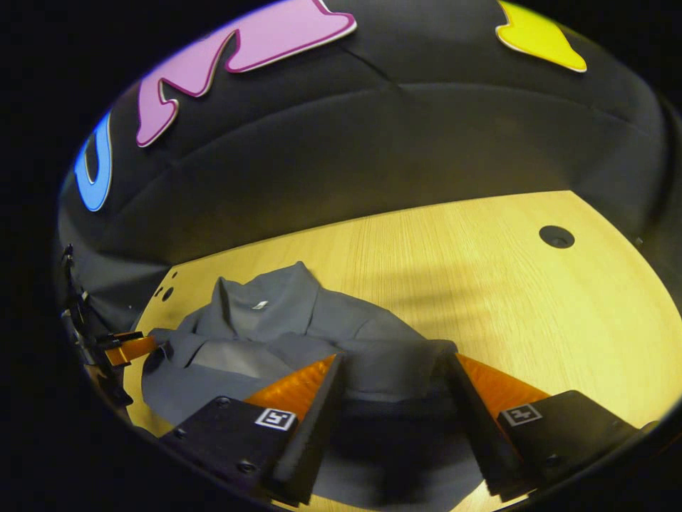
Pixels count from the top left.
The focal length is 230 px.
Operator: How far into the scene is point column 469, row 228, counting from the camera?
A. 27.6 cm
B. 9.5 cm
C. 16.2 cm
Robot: A
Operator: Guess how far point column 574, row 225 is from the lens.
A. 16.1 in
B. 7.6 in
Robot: B
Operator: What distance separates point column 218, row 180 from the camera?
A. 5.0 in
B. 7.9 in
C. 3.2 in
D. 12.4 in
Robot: D
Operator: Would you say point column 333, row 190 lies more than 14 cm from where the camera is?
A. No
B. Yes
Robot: B
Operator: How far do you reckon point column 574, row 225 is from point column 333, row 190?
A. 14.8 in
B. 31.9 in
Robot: A
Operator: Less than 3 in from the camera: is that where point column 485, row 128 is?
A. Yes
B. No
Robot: B
